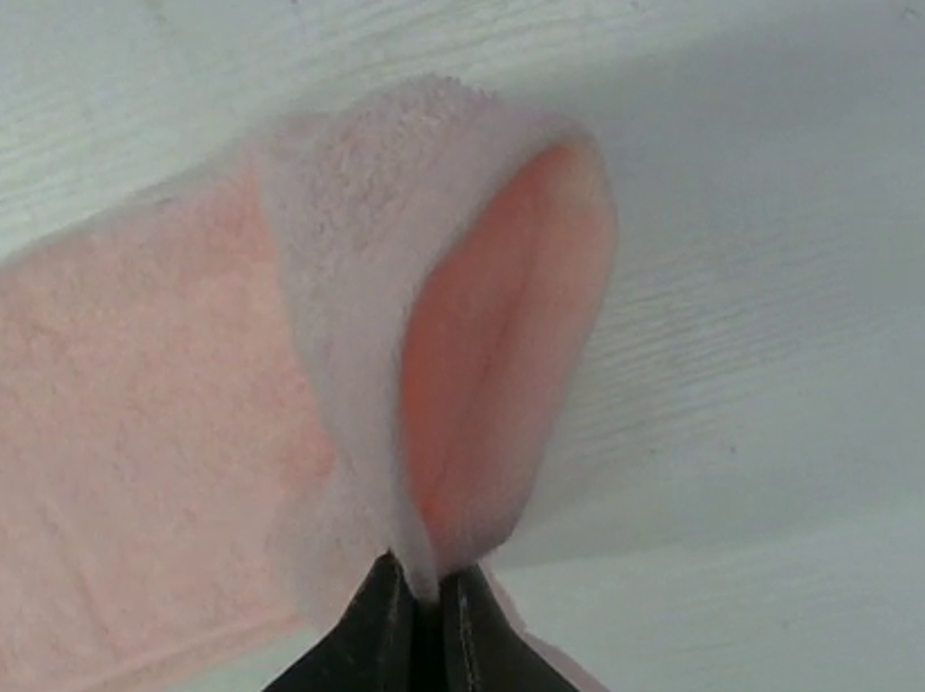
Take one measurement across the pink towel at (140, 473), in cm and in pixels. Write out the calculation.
Actual size ≈ 16.4 cm
Opposite edges: (58, 238), (208, 665)
Size in the image = √((208 - 58)² + (665 - 238)²) = 453 px
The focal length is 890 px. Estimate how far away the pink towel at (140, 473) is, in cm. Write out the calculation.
Distance from the camera = focal length · actual size / size in the image = 890 · 16.4 / 453 = 32.2 cm
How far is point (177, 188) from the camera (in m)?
0.269
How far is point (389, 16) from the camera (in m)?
0.245
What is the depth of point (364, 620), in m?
0.107
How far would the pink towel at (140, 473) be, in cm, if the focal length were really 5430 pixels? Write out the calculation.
Distance from the camera = focal length · actual size / size in the image = 5430 · 16.4 / 453 = 196.6 cm
